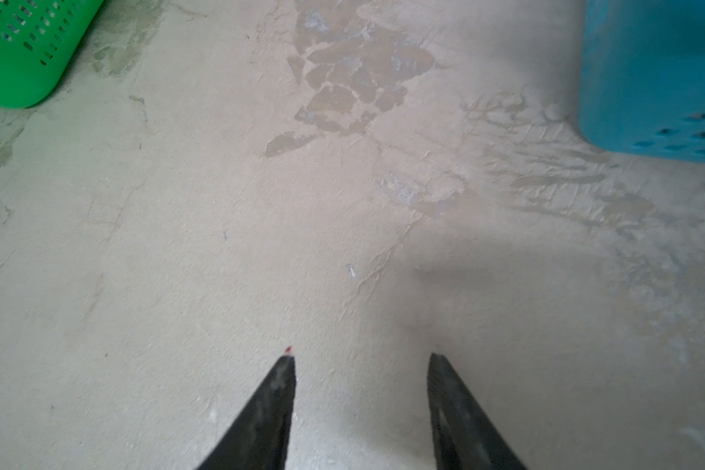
Q1. in the photo, which way should the gripper shift sideways to get in line with the blue basket seen at (690, 58)?
A1. right

Q2. Up or down: which image direction moves the gripper toward the blue basket seen at (690, 58)?
A2. up

